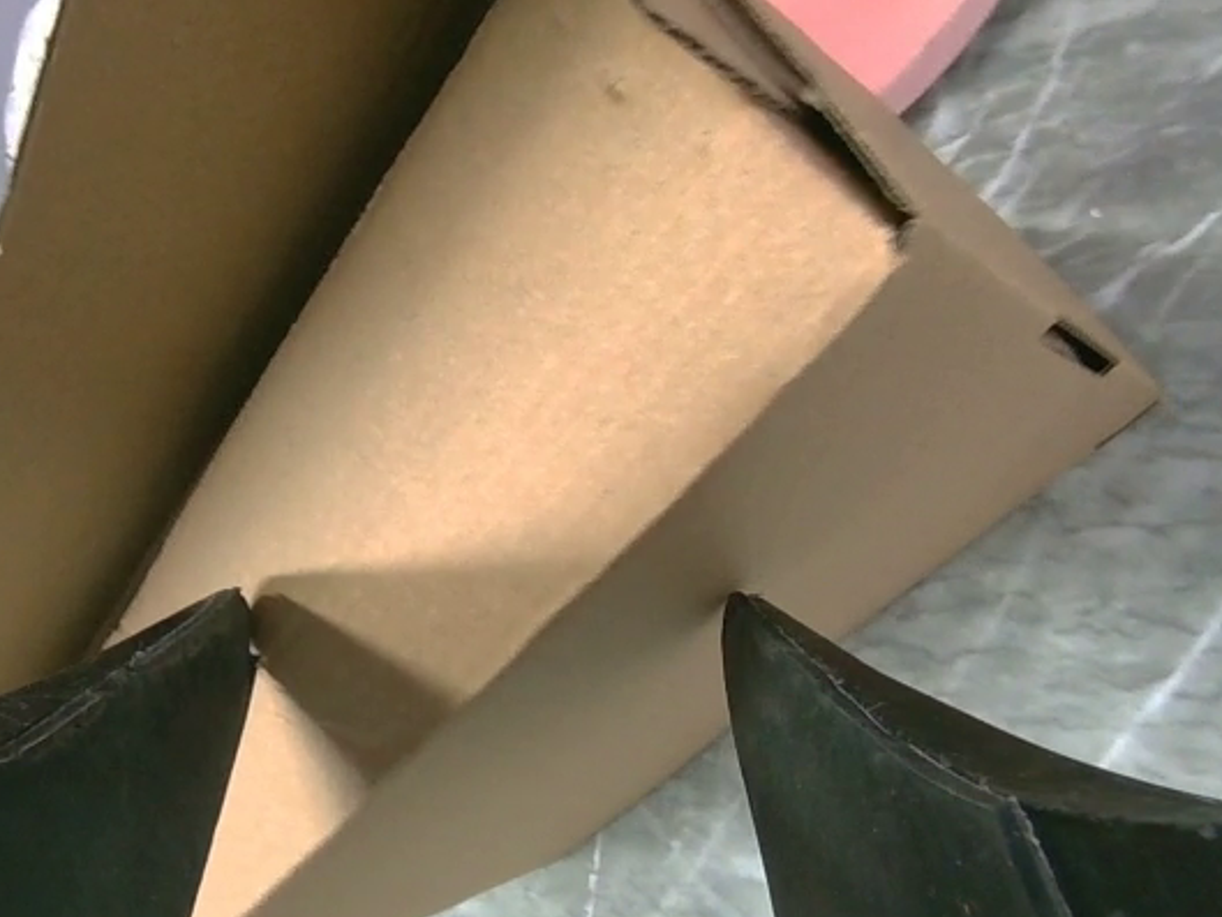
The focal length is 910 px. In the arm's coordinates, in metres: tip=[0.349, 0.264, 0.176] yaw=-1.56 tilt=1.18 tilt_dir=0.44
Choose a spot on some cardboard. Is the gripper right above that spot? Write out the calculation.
Cardboard: pixel (666, 336)
Spot straight below the gripper: (484, 616)
Offset right in the picture ≈ 0.051 m
Offset up in the picture ≈ 0.031 m
Picture right, in the arm's axes = (cos(yaw), sin(yaw)) = (cos(-1.56), sin(-1.56)) = (0.011, -1.000)
Picture up, in the arm's axes = (-sin(yaw), cos(yaw)) = (1.000, 0.011)
Move = offset right · picture right + offset up · picture up = 0.051 · (0.011, -1.000) + 0.031 · (1.000, 0.011) = (0.032, -0.051) m
New position = tip + move = (0.349, 0.264) + (0.032, -0.051) = (0.381, 0.213) m
Length of the move = √(0.032² + (-0.051)²) = 0.060 m
Lined up (within 0.02 m)? 0.060 ≥ 0.02, so no
